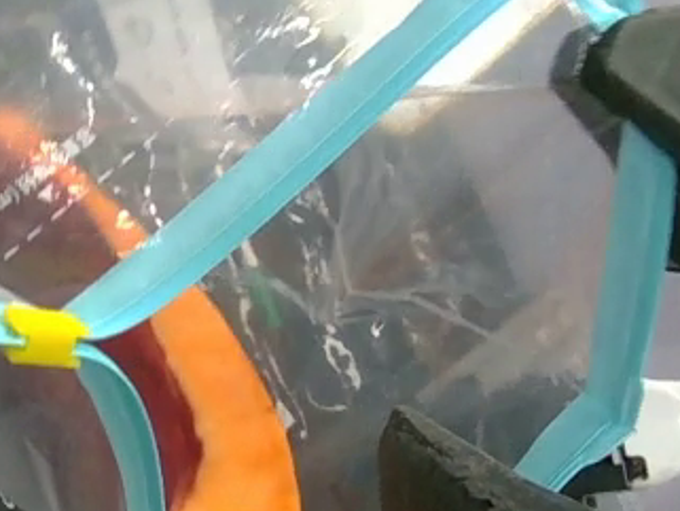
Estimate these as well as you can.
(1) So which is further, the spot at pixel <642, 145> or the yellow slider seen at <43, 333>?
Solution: The spot at pixel <642, 145>
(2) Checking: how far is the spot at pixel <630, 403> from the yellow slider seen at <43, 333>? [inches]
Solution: 5.4in
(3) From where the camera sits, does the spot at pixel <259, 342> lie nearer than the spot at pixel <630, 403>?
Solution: Yes
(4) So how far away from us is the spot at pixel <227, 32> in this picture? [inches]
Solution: 7.1in
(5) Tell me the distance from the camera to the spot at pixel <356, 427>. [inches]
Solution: 7.7in
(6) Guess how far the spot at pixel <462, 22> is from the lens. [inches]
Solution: 6.6in
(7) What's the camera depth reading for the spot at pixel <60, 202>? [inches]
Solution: 6.8in
